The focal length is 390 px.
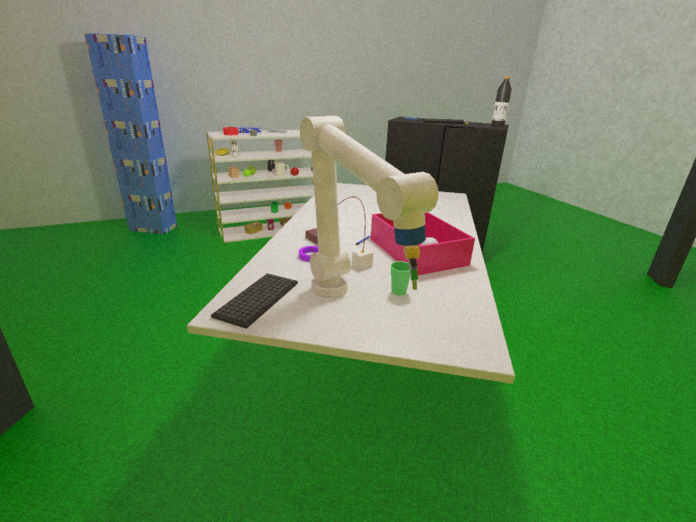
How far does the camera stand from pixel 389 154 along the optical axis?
2.85 metres

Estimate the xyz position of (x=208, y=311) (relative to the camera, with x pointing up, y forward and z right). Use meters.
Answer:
(-0.159, 1.219, -0.435)

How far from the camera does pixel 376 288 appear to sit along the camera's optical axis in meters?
1.39

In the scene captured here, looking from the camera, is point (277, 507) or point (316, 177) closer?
point (316, 177)

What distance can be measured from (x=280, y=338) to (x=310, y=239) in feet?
2.32

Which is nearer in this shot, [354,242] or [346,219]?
[354,242]

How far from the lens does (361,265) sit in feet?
4.92

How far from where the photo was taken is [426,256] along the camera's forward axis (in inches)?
57.57

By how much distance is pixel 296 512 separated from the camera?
1.27 meters

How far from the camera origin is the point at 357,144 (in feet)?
3.40

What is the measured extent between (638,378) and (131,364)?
8.003ft

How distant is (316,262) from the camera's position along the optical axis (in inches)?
51.13

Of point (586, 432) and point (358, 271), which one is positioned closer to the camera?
point (358, 271)

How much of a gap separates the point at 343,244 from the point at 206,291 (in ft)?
3.94

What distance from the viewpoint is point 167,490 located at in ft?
4.35

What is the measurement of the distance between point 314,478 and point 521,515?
69.9cm

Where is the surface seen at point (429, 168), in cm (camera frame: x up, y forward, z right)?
(65.9, 278.3, 57.8)
